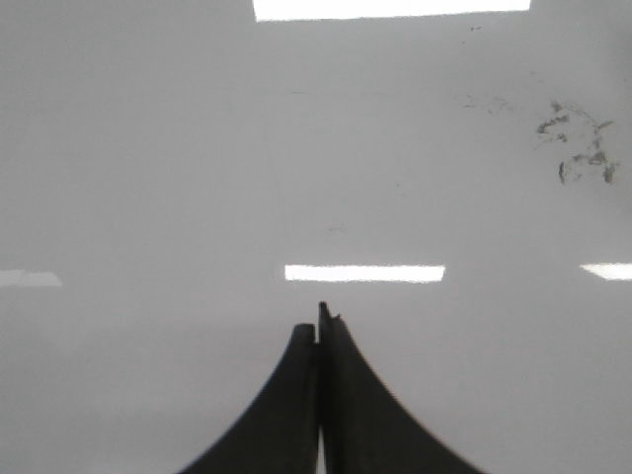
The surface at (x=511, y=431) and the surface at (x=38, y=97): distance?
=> about 39.6cm
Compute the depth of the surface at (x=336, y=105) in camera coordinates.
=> about 34.9cm
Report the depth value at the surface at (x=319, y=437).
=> about 9.1cm
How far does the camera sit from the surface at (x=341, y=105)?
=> about 34.9cm
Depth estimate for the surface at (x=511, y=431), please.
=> about 31.5cm
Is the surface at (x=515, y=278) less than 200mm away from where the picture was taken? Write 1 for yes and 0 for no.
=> 0
